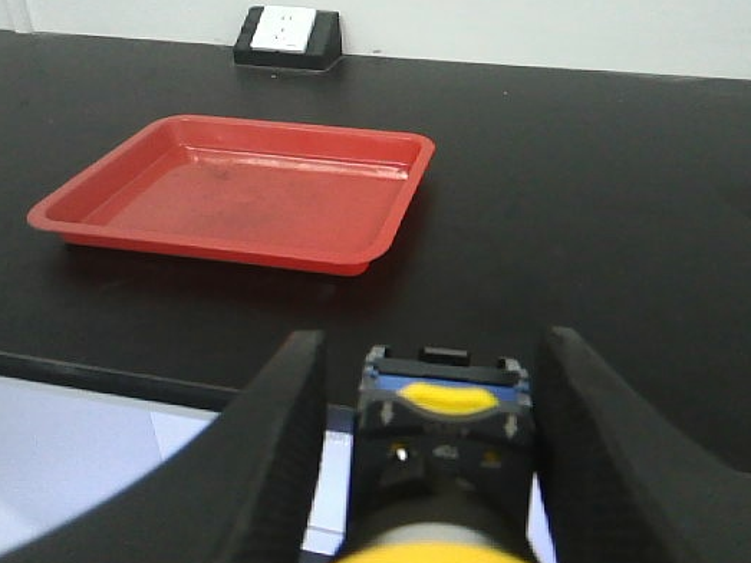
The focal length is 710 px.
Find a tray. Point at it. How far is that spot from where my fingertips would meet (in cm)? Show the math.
Where the fingertips would meet: at (429, 383), depth ~ 12.0 cm
Tray: at (293, 196), depth ~ 72.9 cm
Forward = object depth - fingertip depth = 72.9 - 12.0 = 60.9 cm
Right of the fingertips ~ -13.9 cm
Down from the fingertips ~ -4.0 cm
Distance = sqrt(forward**2 + right**2 + down**2) = sqrt(60.9**2 + (-13.9)**2 + (-4.0)**2) = 62.6 cm
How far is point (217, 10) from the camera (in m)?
1.17
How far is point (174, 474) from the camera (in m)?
0.08
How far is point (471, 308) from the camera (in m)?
0.57
